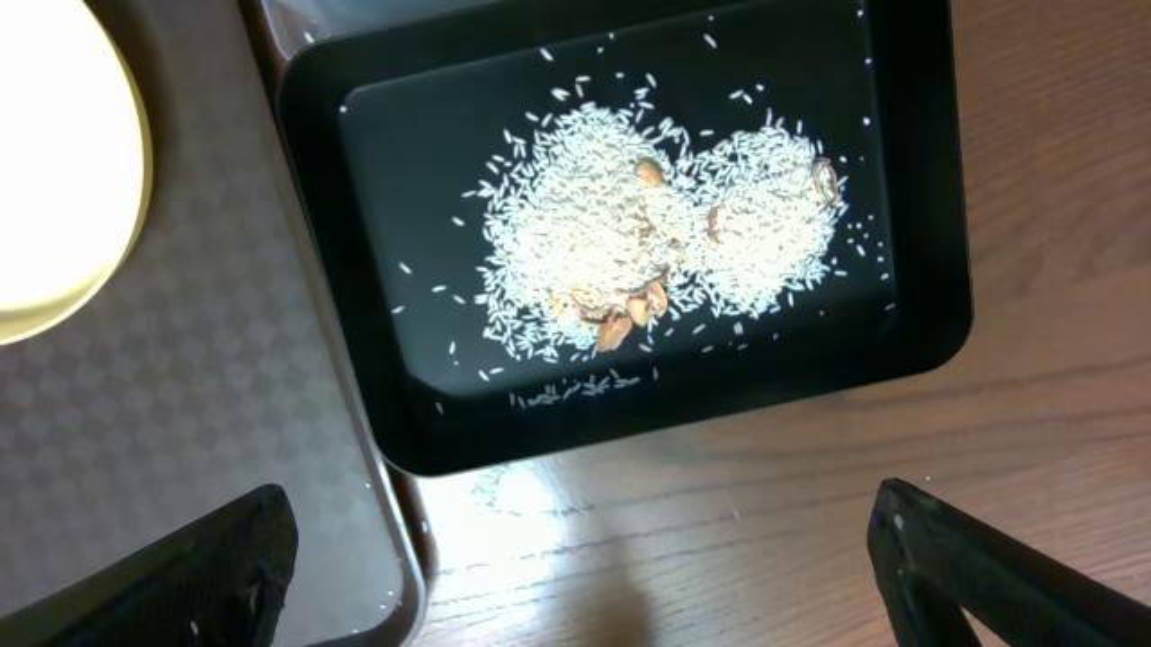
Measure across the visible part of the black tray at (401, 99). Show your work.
Actual span: about 27.9 cm
Edge pixels: (325, 270), (957, 135)
Apparent span = sqrt((957 - 325)^2 + (270 - 135)^2) = 646 px
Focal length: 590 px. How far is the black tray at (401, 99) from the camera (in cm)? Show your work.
Distance = focal length * actual span / apparent span = 590 * 27.9 / 646 = 25.5 cm
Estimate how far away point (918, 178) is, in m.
0.268
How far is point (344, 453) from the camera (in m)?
0.298
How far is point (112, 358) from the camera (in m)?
0.284
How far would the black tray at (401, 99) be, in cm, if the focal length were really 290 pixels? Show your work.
Distance = focal length * actual span / apparent span = 290 * 27.9 / 646 = 12.5 cm
